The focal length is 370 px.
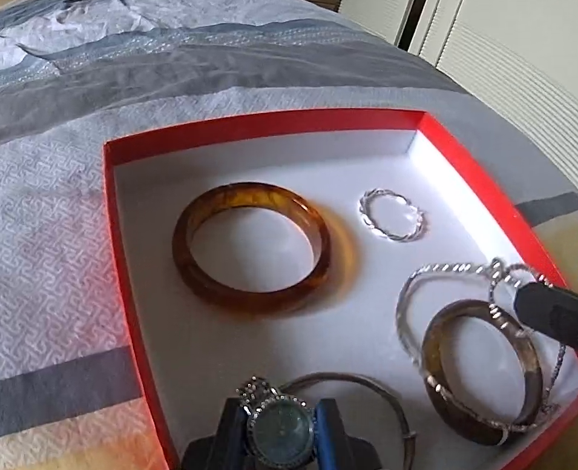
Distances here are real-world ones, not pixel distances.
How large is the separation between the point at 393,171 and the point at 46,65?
1.252 ft

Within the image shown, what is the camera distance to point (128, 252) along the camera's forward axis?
16.6cm

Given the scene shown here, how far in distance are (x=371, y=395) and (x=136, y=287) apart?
0.370 feet

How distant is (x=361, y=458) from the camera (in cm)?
7.9

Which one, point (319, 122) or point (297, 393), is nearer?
point (297, 393)

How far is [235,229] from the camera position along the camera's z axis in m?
0.19

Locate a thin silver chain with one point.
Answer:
(463, 268)

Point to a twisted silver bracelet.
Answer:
[393, 214]

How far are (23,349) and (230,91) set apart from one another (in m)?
0.23

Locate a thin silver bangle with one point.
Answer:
[347,389]

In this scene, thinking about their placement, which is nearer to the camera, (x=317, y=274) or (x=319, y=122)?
(x=317, y=274)

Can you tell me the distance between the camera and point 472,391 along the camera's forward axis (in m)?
0.15

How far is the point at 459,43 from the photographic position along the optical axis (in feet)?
3.45

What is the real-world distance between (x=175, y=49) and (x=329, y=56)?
0.17 metres

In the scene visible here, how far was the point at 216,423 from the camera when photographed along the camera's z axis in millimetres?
122

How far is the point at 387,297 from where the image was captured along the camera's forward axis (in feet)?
0.58

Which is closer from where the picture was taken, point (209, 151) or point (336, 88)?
point (209, 151)

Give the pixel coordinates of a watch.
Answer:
(282,430)

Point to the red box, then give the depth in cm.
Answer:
[117,243], 13.1 cm

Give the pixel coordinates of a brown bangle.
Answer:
(480, 370)

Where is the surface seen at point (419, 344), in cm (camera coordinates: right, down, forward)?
(6.2, 5.0, 16.3)

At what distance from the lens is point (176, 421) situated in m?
0.12

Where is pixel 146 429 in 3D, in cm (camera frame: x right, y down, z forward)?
(-5.3, 6.9, 11.5)
